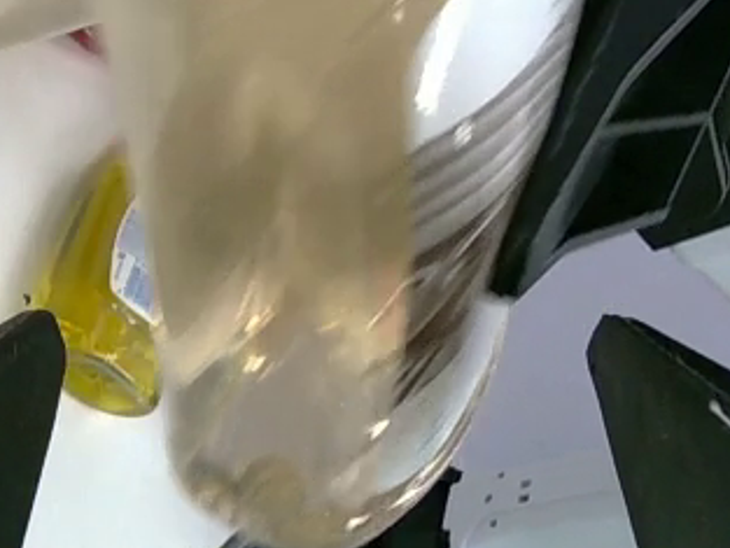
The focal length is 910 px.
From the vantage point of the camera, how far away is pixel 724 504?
104 millimetres

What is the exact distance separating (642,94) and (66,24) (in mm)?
241

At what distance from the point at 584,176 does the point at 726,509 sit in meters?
0.080

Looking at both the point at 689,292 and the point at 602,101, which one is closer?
the point at 602,101

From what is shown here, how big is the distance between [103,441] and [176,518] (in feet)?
0.277

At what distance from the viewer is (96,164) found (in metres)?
0.540

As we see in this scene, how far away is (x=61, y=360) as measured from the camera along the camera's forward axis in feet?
0.481

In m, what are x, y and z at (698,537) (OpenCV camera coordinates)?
(0.040, 0.031, 0.111)

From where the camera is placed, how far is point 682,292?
33.40 inches

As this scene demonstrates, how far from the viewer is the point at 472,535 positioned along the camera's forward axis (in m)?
0.609

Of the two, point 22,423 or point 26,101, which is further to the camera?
point 26,101

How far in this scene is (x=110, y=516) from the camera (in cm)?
53.1

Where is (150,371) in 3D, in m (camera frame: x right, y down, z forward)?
(-0.118, 0.053, 0.500)

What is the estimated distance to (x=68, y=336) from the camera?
47.3cm

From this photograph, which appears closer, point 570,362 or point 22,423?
point 22,423

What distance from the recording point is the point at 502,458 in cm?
99.9

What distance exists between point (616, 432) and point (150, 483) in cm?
46.8
